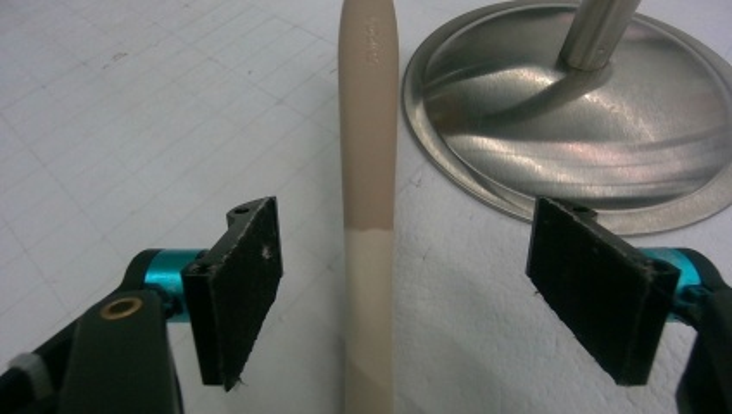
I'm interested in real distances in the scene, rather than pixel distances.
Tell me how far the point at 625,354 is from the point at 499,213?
0.254ft

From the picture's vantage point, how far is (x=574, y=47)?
0.491 ft

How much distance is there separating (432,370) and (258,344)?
56 mm

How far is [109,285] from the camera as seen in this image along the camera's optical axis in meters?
0.14

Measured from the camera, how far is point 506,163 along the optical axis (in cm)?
14.6

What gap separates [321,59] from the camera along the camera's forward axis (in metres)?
0.20

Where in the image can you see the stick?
[370, 173]

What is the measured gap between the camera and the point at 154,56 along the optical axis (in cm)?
21.1

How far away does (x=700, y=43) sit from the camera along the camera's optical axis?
0.17 m

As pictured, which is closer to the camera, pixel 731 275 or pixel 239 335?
pixel 239 335

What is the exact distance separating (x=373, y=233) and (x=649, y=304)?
0.07 meters

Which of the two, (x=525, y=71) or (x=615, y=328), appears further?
(x=525, y=71)

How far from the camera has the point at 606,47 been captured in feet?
0.47

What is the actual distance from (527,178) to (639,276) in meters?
0.08

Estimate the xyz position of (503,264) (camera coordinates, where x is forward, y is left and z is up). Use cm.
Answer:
(12.9, -4.7, -2.0)

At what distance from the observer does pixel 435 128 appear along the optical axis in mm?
160

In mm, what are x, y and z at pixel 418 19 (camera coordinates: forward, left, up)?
(210, -30, 105)

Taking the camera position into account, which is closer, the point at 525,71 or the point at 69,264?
the point at 69,264
